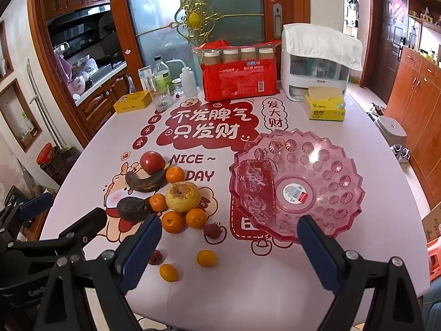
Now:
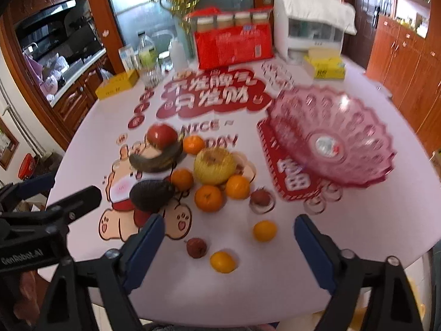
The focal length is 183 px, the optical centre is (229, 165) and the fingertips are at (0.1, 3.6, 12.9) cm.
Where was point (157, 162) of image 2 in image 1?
[143, 184]
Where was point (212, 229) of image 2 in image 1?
[170, 246]
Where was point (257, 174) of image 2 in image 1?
[218, 210]
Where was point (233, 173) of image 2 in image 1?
[195, 206]
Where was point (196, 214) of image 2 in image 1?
[162, 231]
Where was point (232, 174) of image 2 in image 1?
[194, 207]
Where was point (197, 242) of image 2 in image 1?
[154, 253]
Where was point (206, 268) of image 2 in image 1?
[156, 274]
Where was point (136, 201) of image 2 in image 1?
[120, 212]
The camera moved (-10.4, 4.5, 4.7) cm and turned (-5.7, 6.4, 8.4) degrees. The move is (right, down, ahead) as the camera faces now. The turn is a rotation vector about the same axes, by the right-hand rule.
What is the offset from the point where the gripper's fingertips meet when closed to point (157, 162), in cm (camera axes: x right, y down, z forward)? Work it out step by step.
In image 1: (143, 184)
Lens distortion: too large to triangulate
Estimated depth ~ 33.2 cm
Right of the camera ~ -13.9 cm
Down from the camera ~ -0.5 cm
Offset = (right, down, depth) - fingertips = (-13.9, -0.5, 33.2) - (0.1, 3.6, 12.9) = (-14.0, -4.1, 20.3) cm
Would the fingertips close on that exact spot? no
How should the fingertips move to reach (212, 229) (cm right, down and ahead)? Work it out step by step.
In image 1: (170, 246)
Lens distortion: too large to triangulate
Estimated depth ~ 27.9 cm
Right of the camera ~ -2.7 cm
Down from the camera ~ 10.2 cm
Offset = (right, down, depth) - fingertips = (-2.7, 10.2, 27.9) - (0.1, 3.6, 12.9) = (-2.8, 6.6, 15.0) cm
Would the fingertips close on that exact spot? no
